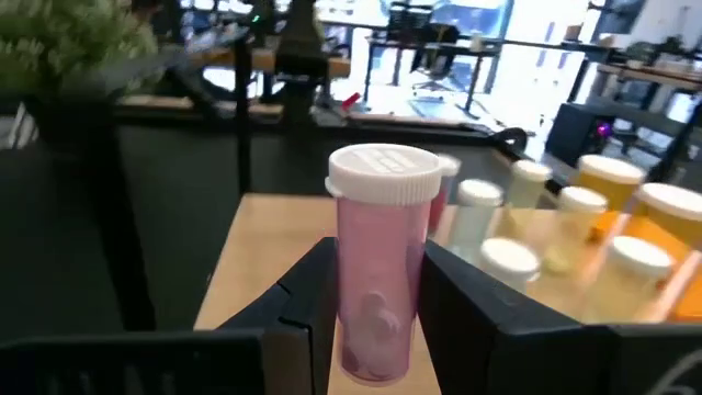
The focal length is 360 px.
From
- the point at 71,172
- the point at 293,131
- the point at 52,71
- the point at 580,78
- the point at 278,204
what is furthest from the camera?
the point at 580,78

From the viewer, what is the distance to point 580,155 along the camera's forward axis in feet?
8.931

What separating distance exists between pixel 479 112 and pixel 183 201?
11.340 feet

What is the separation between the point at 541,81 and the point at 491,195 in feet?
13.222

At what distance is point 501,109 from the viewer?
3.500m

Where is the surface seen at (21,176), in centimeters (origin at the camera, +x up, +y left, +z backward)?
(2.1, 37.1, -40.0)

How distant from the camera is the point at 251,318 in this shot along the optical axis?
6.1 cm

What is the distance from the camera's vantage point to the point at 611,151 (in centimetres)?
286.3

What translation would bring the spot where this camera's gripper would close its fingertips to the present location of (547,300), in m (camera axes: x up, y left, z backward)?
(-0.050, -0.119, -0.122)

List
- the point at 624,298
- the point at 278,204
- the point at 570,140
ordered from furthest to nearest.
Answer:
the point at 570,140 > the point at 278,204 > the point at 624,298

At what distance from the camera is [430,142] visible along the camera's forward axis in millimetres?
634

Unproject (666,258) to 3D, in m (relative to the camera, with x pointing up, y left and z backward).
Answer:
(-0.032, -0.159, -0.177)

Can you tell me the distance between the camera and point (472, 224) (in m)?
0.234

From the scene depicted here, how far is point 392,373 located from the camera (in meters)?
0.093

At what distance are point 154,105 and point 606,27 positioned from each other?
3844 mm

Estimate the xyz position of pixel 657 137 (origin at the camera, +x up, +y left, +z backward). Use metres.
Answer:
(0.427, -2.314, -2.652)

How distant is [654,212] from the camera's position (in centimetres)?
24.3

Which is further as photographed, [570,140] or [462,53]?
[462,53]

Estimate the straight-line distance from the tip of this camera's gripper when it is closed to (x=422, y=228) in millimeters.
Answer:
27

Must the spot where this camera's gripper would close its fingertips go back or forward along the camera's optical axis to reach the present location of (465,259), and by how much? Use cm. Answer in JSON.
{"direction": "forward", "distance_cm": 13.8}

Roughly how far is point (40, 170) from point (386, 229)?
1.656 ft

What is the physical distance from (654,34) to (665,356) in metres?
3.969

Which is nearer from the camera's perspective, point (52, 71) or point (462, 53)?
point (52, 71)

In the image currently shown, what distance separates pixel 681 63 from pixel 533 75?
1256 mm

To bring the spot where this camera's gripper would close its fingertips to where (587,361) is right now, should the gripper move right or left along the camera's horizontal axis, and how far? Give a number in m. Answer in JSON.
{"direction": "right", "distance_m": 0.018}

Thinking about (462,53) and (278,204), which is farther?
(462,53)

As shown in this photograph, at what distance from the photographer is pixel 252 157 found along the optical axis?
50.9 centimetres
